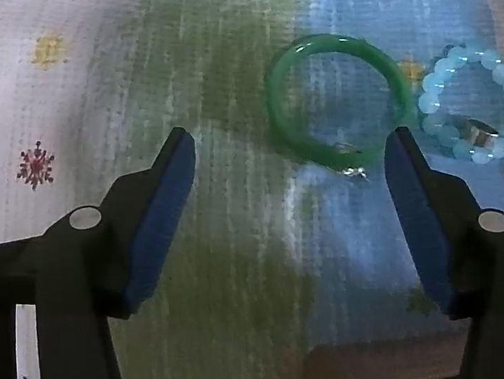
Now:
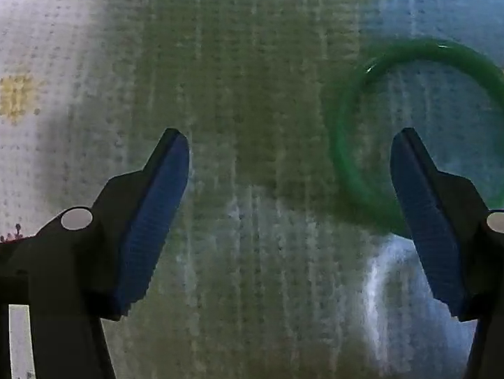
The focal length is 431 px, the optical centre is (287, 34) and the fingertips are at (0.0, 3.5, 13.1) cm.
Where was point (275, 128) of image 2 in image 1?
[229, 85]
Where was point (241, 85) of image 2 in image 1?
[209, 56]
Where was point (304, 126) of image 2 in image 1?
[250, 86]
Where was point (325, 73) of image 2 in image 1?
[267, 54]
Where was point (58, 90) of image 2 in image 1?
[82, 48]
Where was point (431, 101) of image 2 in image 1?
[341, 79]
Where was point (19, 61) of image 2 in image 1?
[53, 27]
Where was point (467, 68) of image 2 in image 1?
[370, 60]
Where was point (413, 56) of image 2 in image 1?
[331, 49]
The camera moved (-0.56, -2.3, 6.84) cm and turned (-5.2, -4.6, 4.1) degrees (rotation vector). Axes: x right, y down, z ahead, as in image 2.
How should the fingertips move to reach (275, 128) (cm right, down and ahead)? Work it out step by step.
Same point in image 1: (229, 85)
Lens distortion: small
Without the rotation = (229, 85) rotated by (5.2, 4.6, -4.1) degrees = (267, 48)
Parallax in y = 48 − 128 = -80 px
Pixels from centre = 48 − 34 = 14 px
Depth = (focal length × move down − pixels from centre × move ahead) ÷ parallax = (431 × (-2.3) − 14 × 6.84) ÷ (-80) = (-991.3 − 95.76) ÷ (-80) = -1087.06 ÷ (-80) = 13.6 cm
Right of the camera = (x − centre x) × depth ÷ focal length = (275 − 287) × 13.6 ÷ 431 = -0.4 cm
Down from the camera = (y − centre y) × depth ÷ focal length = (128 − 34) × 13.6 ÷ 431 = 3.0 cm
From the fingertips = (right, down, depth) − fingertips = (-0.4, 3.0, 13.6) − (0.0, 3.5, 13.1) = (-0.4, -0.5, 0.5) cm
Would closing now pinch that exact spot? maybe
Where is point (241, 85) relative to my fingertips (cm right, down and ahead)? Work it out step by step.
Same point in image 1: (209, 56)
Lens distortion: small
Without the rotation = (209, 56) rotated by (5.2, 4.6, -4.1) degrees = (245, 21)
Parallax in y = 21 − 85 = -64 px
Pixels from centre = 21 − 34 = -13 px
Depth = (focal length × move down − pixels from centre × move ahead) ÷ parallax = (431 × (-2.3) − (-13) × 6.84) ÷ (-64) = (-991.3 − (-88.92)) ÷ (-64) = -902.38 ÷ (-64) = 14.1 cm
Right of the camera = (x − centre x) × depth ÷ focal length = (241 − 287) × 14.1 ÷ 431 = -1.5 cm
Down from the camera = (y − centre y) × depth ÷ focal length = (85 − 34) × 14.1 ÷ 431 = 1.7 cm
From the fingertips = (right, down, depth) − fingertips = (-1.5, 1.7, 14.1) − (0.0, 3.5, 13.1) = (-1.5, -1.8, 1.0) cm
Would closing now pinch that exact spot? no
